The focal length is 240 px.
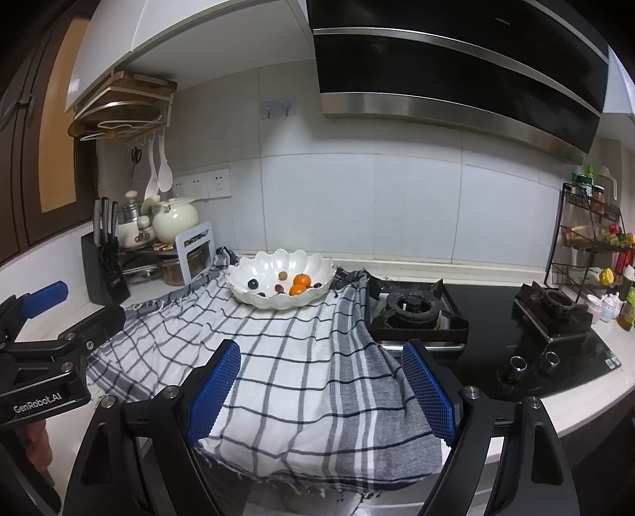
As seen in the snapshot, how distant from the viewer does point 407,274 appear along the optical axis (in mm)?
721

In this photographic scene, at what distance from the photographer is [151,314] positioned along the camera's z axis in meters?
0.525

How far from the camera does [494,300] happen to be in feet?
1.845

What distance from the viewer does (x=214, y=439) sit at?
0.256 metres

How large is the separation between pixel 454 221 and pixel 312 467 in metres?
0.705

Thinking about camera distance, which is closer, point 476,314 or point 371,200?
point 476,314

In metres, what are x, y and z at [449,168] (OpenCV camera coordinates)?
(0.369, -0.301, 0.586)

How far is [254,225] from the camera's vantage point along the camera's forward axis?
0.753 meters

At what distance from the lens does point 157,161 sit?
0.604m

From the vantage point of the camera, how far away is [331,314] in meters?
0.550

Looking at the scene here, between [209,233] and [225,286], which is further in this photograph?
[209,233]

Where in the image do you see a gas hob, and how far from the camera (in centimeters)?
(417,310), 48.1 centimeters

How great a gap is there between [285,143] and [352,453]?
2.390 feet

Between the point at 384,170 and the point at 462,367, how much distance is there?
530mm

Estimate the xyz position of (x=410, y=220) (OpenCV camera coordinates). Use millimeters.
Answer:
(260, -152, 672)

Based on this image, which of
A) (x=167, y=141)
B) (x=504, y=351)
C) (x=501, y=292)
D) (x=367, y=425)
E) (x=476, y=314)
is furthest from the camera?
(x=167, y=141)

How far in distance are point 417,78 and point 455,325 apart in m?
0.547

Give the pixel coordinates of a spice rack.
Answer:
(591,246)

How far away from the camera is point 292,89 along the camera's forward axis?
1.835ft

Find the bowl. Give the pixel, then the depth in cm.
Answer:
(258,270), 69.9 cm
